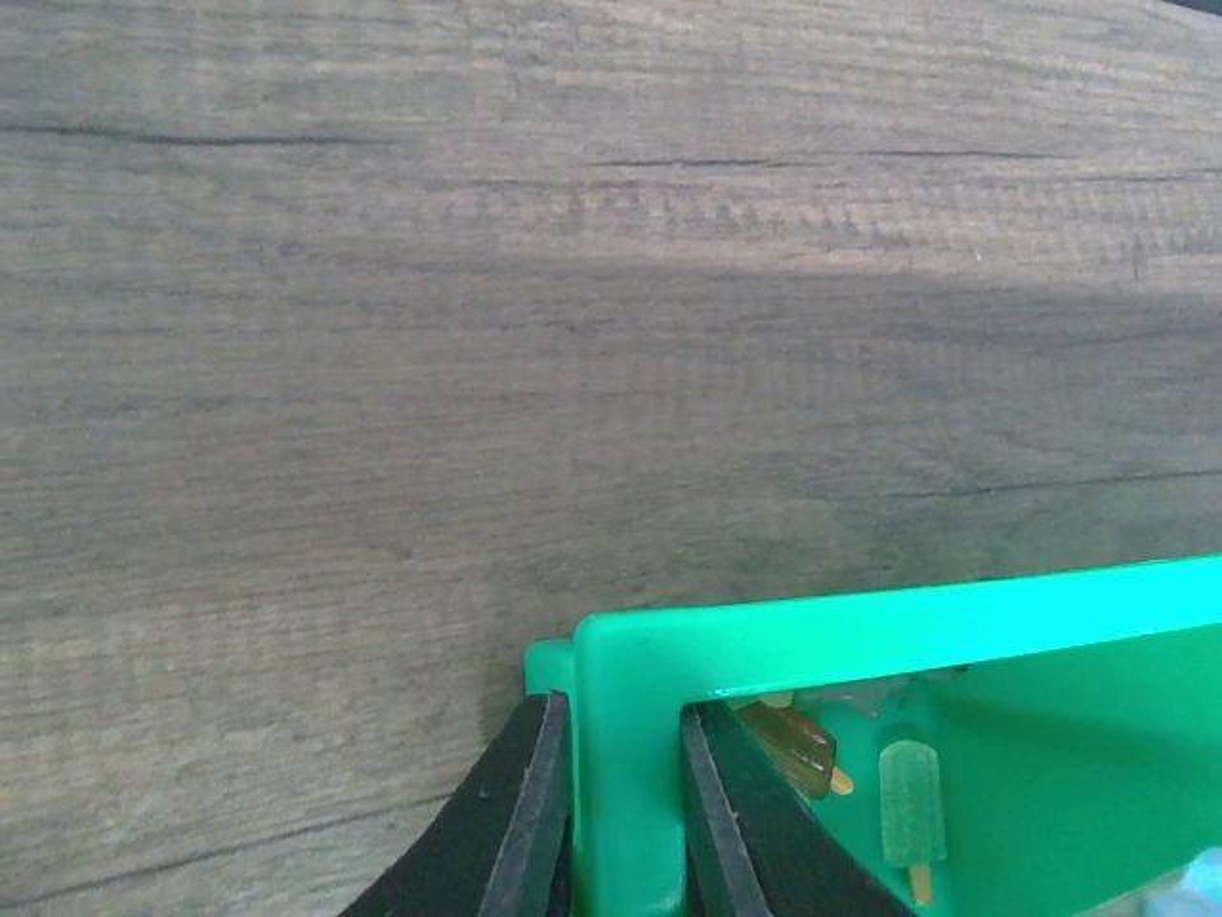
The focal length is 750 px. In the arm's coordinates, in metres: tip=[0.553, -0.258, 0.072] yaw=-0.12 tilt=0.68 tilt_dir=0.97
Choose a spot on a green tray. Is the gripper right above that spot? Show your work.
Green tray: pixel (1079, 740)
Where the gripper would land: (623, 738)
Gap right in the picture ~ 0.110 m
Gap up in the picture ~ -0.014 m
Picture right, in the arm's axes = (cos(yaw), sin(yaw)) = (cos(-0.12), sin(-0.12)) = (0.993, -0.120)
Picture up, in the arm's axes = (-sin(yaw), cos(yaw)) = (0.120, 0.993)
Move = gap right * picture right + gap up * picture up = 0.110 * (0.993, -0.120) + (-0.014) * (0.120, 0.993) = (0.108, -0.027) m
New position = tip + move = (0.553, -0.258) + (0.108, -0.027) = (0.661, -0.285) m
Distance to move = sqrt(0.108**2 + (-0.027)**2) = 0.111 m
Lined up (within 0.02 m)? 0.111 >= 0.02, so no
